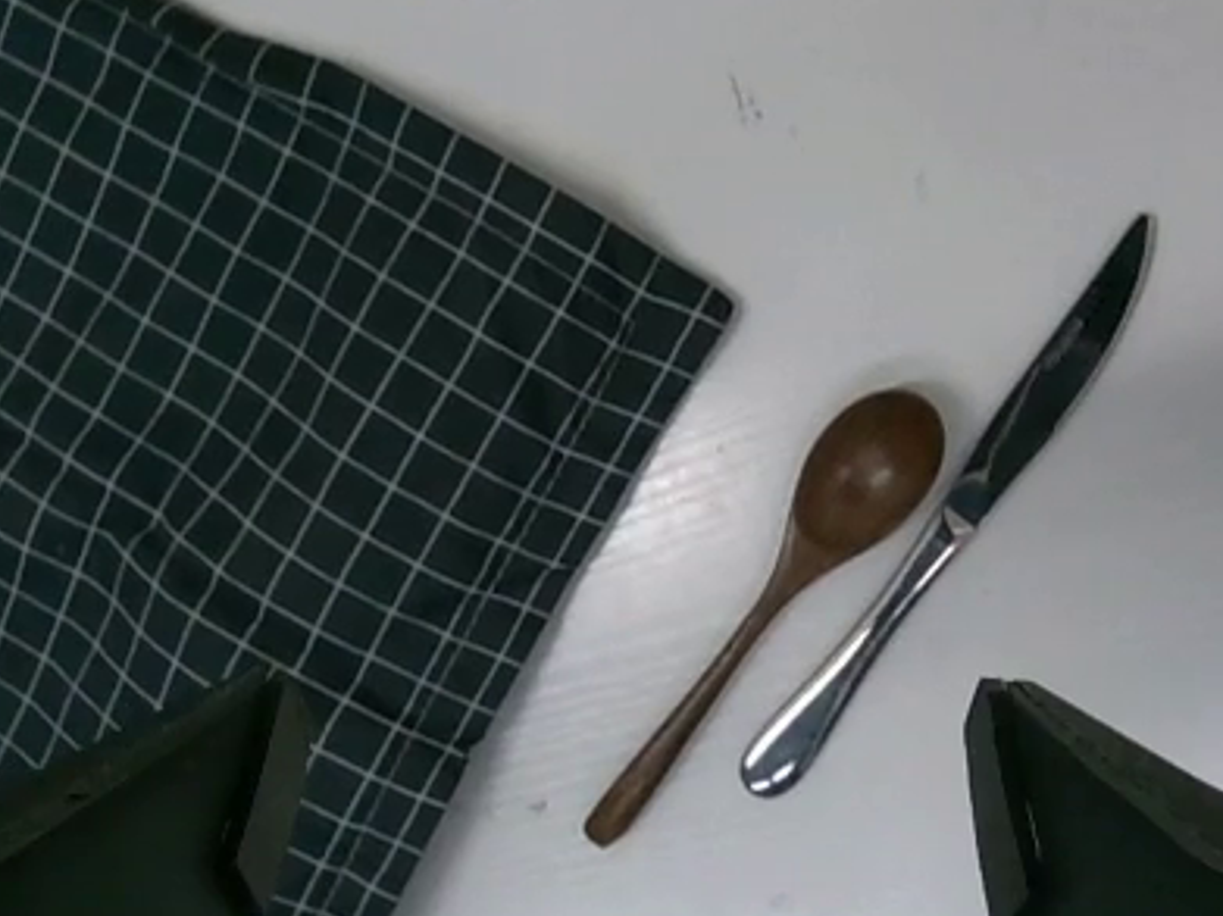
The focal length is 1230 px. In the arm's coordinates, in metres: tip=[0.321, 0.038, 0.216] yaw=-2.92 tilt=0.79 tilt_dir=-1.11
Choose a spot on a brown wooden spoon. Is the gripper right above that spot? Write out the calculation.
Brown wooden spoon: pixel (864, 473)
Going straight down, the gripper lands at: (829, 544)
Offset right in the image ≈ 0.010 m
Offset up in the image ≈ 0.020 m
Image right, in the arm's axes = (cos(yaw), sin(yaw)) = (cos(-2.92), sin(-2.92)) = (-0.976, -0.220)
Image up, in the arm's axes = (-sin(yaw), cos(yaw)) = (0.220, -0.976)
Move = offset right × image right + offset up × image up = 0.010 × (-0.976, -0.220) + 0.020 × (0.220, -0.976) = (-0.005, -0.022) m
Goal = tip + move = (0.321, 0.038) + (-0.005, -0.022) = (0.316, 0.016) m
Distance to move = √((-0.005)² + (-0.022)²) = 0.023 m
Lined up (within 0.02 m)? 0.023 ≥ 0.02, so no
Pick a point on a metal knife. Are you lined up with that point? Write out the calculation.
Metal knife: pixel (964, 492)
Going straight down, the gripper lands at: (829, 544)
Offset right in the image ≈ 0.035 m
Offset up in the image ≈ 0.015 m
Image right, in the arm's axes = (cos(yaw), sin(yaw)) = (cos(-2.92), sin(-2.92)) = (-0.976, -0.220)
Image up, in the arm's axes = (-sin(yaw), cos(yaw)) = (0.220, -0.976)
Move = offset right × image right + offset up × image up = 0.035 × (-0.976, -0.220) + 0.015 × (0.220, -0.976) = (-0.031, -0.022) m
Goal = tip + move = (0.321, 0.038) + (-0.031, -0.022) = (0.290, 0.016) m
Distance to move = √((-0.031)² + (-0.022)²) = 0.038 m
Lined up (within 0.02 m)? 0.038 ≥ 0.02, so no
